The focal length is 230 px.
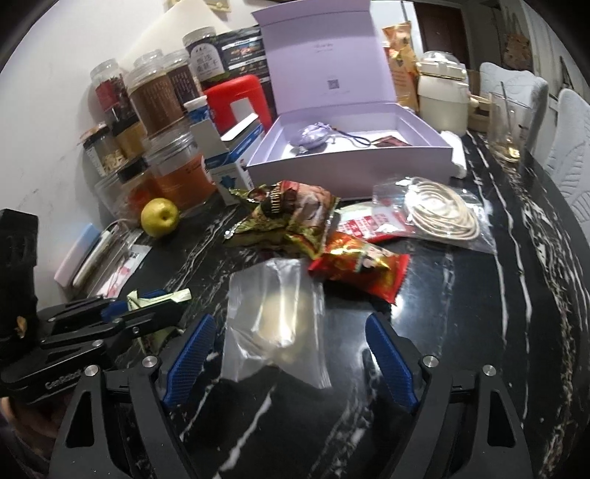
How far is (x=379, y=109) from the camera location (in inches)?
12.80

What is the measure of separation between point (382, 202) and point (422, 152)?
0.068m

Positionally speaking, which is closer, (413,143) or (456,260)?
(456,260)

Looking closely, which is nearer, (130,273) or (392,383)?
(392,383)

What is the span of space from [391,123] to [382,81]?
83 millimetres

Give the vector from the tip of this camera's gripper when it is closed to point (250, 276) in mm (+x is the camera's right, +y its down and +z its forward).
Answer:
(-29, -19, 28)

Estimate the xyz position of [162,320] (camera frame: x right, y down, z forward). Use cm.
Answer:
(-8.9, 4.8, 13.6)

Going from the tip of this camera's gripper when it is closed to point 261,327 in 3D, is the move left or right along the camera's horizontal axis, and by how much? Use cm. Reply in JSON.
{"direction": "left", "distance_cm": 1.9}

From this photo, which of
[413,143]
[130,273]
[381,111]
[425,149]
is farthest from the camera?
[381,111]

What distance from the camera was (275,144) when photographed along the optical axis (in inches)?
12.60

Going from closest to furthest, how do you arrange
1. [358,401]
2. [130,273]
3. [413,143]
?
[358,401]
[130,273]
[413,143]

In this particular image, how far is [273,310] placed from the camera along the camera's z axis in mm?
142

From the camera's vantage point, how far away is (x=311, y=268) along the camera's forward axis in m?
0.145

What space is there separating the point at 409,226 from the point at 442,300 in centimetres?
7.1

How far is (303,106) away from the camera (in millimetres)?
349

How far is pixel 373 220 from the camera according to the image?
0.635 ft

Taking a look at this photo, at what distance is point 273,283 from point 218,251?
0.109m

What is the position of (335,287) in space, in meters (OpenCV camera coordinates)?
(0.034, 0.027, 0.168)

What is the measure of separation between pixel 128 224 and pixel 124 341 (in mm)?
298

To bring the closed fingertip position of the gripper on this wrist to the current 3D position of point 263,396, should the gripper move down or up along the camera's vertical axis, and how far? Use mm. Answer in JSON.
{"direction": "down", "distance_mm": 56}

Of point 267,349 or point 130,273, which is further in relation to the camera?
point 130,273

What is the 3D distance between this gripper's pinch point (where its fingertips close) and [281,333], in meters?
0.017

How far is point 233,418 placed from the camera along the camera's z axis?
11.5 cm

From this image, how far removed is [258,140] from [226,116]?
0.074m

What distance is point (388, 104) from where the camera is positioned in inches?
12.36

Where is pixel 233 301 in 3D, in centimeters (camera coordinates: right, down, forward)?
(-4.1, 3.6, 15.7)

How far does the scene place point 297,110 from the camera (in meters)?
0.355
